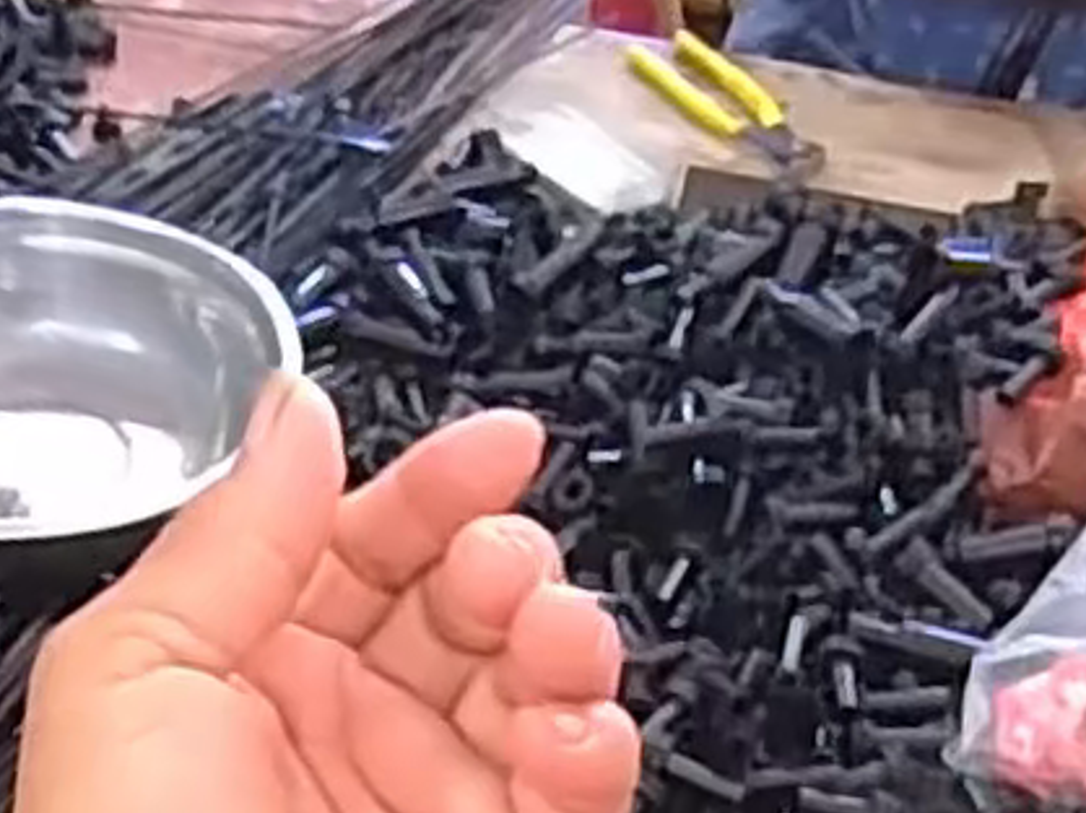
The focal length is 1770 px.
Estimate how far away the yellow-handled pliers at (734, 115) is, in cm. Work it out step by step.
Edge pixels: (636, 43), (818, 171)
Physical size parallel to the image plane ≈ 14.0 cm
Apparent size = √((818 − 636)² + (171 − 43)²) = 223 px
Distance from the camera = focal length × physical size / apparent size = 1770 × 14.0 / 223 = 111.1 cm
